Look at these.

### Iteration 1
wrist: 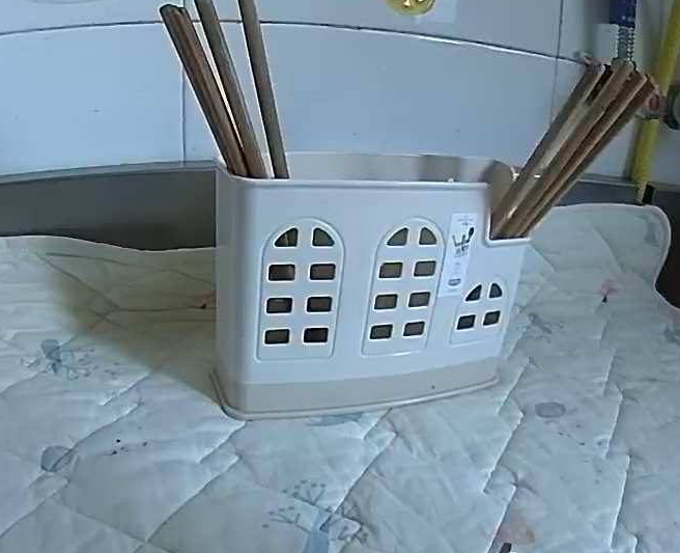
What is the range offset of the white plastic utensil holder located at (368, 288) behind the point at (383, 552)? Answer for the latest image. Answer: It's 3.1 in farther away.
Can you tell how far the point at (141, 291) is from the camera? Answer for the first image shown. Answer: I'd say 17.8 in.

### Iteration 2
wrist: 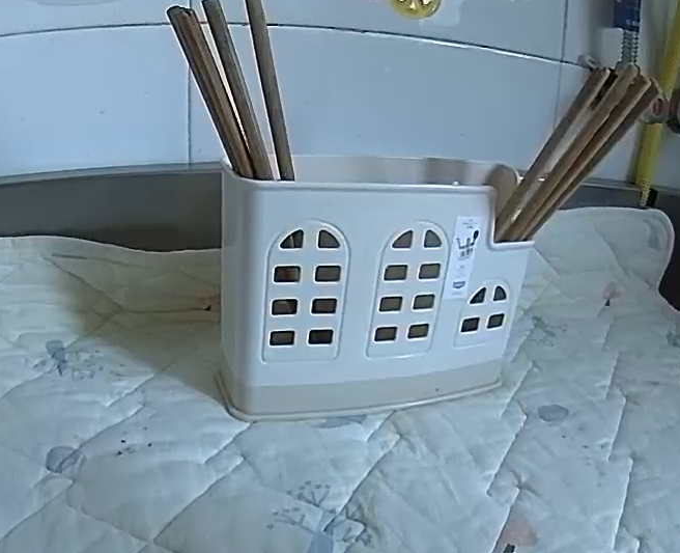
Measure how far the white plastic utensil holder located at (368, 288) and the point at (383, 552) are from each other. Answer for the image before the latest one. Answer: Roughly 5.7 in.
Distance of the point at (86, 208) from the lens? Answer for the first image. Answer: Looks like 17.0 in.
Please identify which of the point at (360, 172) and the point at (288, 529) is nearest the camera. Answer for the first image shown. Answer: It's the point at (288, 529).
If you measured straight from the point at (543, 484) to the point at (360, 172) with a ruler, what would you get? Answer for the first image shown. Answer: About 8.4 in apart.
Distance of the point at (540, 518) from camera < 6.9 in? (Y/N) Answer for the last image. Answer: N
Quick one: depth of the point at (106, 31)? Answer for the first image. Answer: It's roughly 16.3 in from the lens.
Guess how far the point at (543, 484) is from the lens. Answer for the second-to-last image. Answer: Its depth is about 13.3 in.
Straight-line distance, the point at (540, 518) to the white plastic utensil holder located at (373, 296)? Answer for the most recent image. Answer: Just about 6.0 in.
